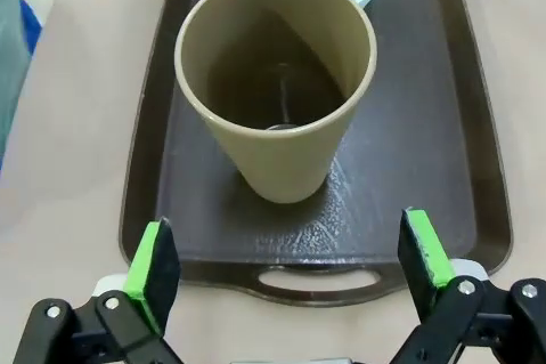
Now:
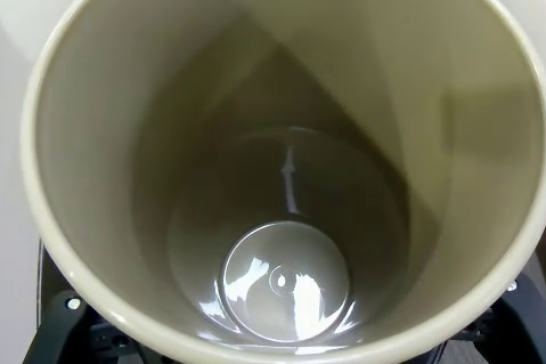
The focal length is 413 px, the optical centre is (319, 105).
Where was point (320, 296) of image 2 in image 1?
hidden
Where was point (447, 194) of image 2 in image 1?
hidden
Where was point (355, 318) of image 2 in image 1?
hidden
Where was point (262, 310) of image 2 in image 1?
hidden
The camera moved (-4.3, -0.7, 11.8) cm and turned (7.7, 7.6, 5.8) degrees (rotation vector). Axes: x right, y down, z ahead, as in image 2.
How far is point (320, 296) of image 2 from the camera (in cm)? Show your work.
Same point in image 1: hidden, so can't triangulate
Depth ≈ 15.4 cm
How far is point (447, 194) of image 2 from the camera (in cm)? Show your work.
Same point in image 1: hidden, so can't triangulate
Depth ≈ 11.5 cm
